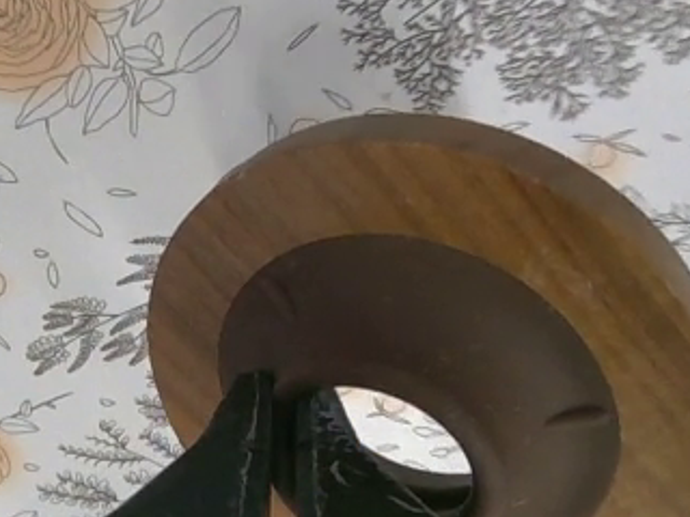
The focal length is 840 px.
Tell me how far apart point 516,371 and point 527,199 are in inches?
1.03

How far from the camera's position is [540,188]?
0.377 ft

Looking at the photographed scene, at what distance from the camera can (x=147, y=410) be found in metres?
0.24

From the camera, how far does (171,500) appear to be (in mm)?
86

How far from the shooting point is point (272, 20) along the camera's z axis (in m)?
0.20

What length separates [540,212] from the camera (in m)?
0.12

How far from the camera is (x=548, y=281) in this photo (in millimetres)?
120

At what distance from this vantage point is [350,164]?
123mm

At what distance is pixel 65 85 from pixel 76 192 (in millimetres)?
28

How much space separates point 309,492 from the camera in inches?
3.66

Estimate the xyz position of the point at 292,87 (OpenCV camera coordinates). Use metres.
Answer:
(-0.013, -0.041, 0.203)

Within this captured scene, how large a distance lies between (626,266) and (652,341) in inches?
0.49

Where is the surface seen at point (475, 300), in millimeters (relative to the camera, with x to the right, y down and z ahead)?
(19, 6, 123)

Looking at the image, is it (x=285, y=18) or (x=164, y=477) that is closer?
(x=164, y=477)

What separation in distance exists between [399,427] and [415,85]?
0.332ft

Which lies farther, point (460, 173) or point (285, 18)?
point (285, 18)

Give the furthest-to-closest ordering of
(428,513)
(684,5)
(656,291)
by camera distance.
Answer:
1. (684,5)
2. (656,291)
3. (428,513)

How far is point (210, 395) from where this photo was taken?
15.6 centimetres

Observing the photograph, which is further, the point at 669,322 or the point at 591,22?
the point at 591,22

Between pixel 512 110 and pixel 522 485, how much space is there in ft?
0.34

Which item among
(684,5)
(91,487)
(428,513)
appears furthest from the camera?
(91,487)

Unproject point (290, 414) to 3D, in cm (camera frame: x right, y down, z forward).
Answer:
(-0.9, 2.6, 13.6)

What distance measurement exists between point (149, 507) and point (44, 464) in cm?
18.9
